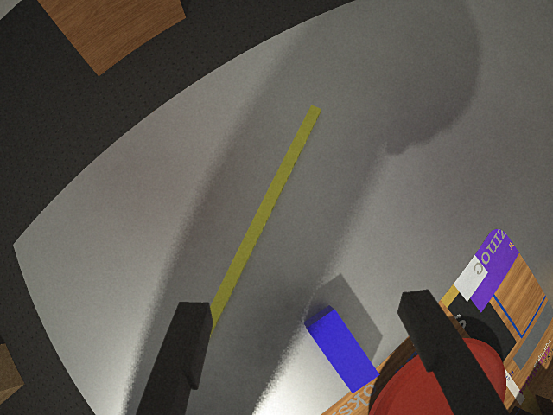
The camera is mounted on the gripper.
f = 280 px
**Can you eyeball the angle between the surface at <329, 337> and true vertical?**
90°.

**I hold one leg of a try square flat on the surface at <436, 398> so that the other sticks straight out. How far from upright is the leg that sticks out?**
0°.

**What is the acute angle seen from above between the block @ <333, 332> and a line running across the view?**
57°.

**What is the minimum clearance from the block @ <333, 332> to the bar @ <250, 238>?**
0.055 metres.

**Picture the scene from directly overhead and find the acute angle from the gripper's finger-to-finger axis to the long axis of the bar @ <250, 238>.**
63°.

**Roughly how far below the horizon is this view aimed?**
76°.

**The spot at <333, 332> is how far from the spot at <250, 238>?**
0.086 metres.

